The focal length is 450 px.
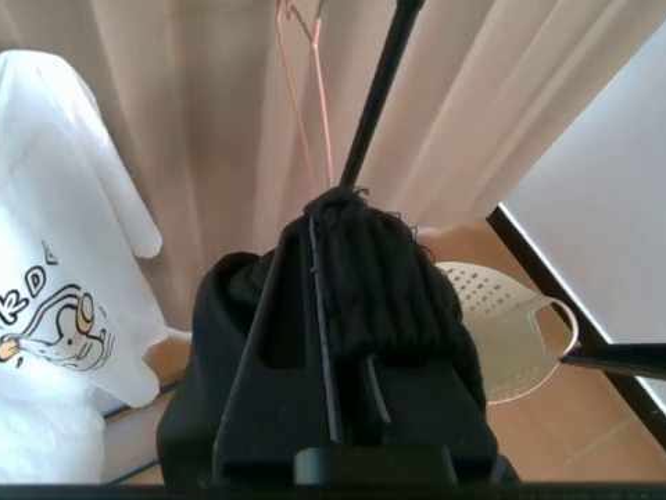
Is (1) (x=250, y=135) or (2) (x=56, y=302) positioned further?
(1) (x=250, y=135)

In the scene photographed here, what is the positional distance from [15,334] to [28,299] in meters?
0.045

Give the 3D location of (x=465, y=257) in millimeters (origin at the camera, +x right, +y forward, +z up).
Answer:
(471, 1677, -26)

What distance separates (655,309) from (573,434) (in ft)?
1.382

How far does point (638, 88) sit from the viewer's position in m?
1.201

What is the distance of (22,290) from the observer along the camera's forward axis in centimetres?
43.8

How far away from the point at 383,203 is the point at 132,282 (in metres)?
0.745

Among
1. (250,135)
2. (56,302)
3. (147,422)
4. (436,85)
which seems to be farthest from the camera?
(147,422)

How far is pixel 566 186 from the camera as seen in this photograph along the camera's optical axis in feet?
4.761

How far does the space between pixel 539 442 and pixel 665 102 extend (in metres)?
0.948

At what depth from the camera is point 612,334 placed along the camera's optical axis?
147.2 cm

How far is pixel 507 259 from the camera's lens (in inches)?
66.08

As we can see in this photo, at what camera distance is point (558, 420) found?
4.591ft

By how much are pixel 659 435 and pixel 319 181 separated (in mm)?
1269

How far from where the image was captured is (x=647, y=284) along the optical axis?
4.352 ft

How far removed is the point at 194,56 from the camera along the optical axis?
0.597 meters

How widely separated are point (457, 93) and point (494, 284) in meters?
0.596

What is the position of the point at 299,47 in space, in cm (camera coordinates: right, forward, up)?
(-4.6, 60.9, 27.1)

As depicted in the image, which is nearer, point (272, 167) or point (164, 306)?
point (272, 167)

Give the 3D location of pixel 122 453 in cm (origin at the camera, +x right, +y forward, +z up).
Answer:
(-53.7, 111.8, -52.1)

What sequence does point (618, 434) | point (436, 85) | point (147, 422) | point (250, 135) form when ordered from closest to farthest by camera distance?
point (250, 135) < point (436, 85) < point (147, 422) < point (618, 434)

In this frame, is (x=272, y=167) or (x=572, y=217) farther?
(x=572, y=217)

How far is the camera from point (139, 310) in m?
0.791
